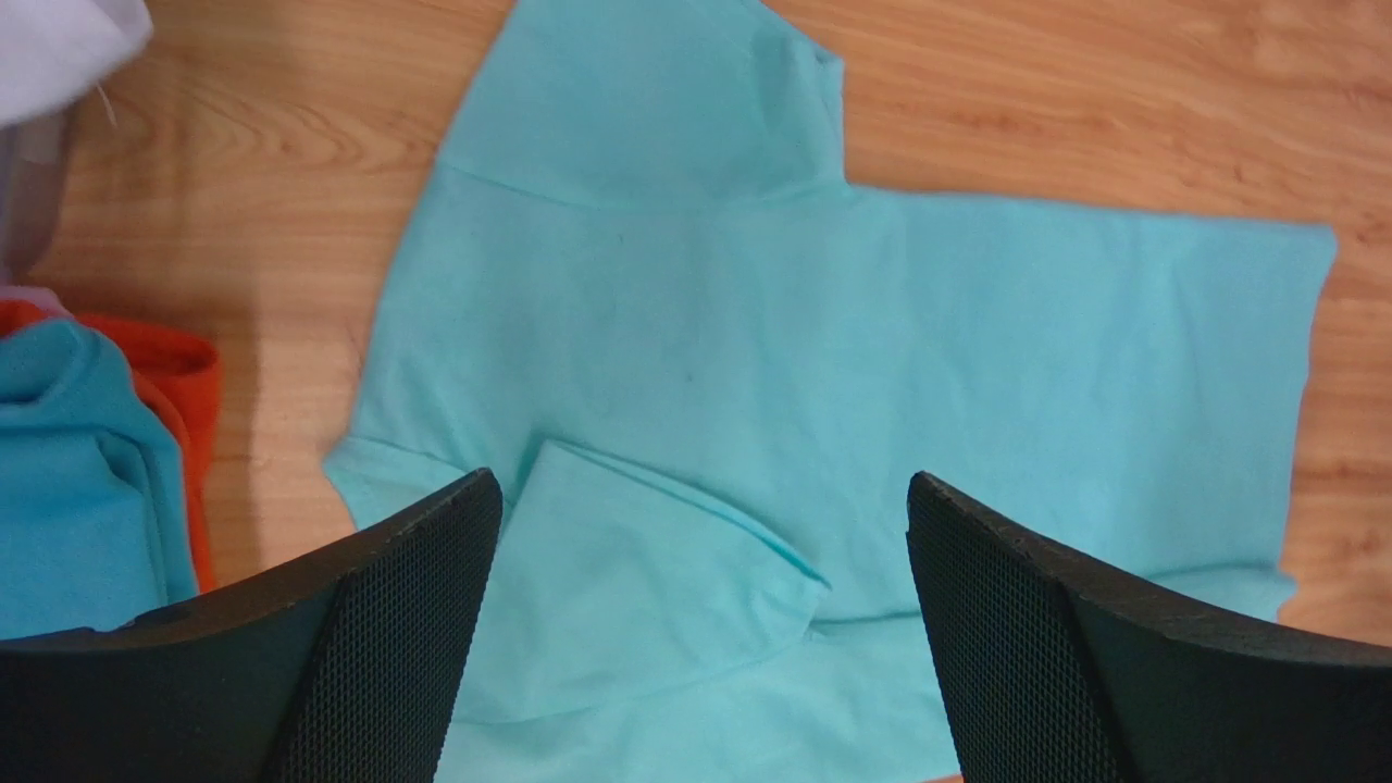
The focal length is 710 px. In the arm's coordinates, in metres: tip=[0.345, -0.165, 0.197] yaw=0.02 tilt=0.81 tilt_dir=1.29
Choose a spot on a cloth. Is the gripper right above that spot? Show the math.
Cloth: at (703, 333)
Spot straight below the gripper: (584, 396)
Error right in the image ≈ 0.058 m
Error up in the image ≈ 0.029 m
Image right, in the arm's axes = (cos(yaw), sin(yaw)) = (cos(0.02), sin(0.02)) = (1.000, 0.020)
Image up, in the arm's axes = (-sin(yaw), cos(yaw)) = (-0.020, 1.000)
Move = error right × image right + error up × image up = 0.058 × (1.000, 0.020) + 0.029 × (-0.020, 1.000) = (0.057, 0.030) m
Target = tip + move = (0.345, -0.165) + (0.057, 0.030) = (0.402, -0.135) m
Distance to move = √(0.057² + 0.030²) = 0.064 m
Lined up (within 0.02 m)? 0.064 ≥ 0.02, so no
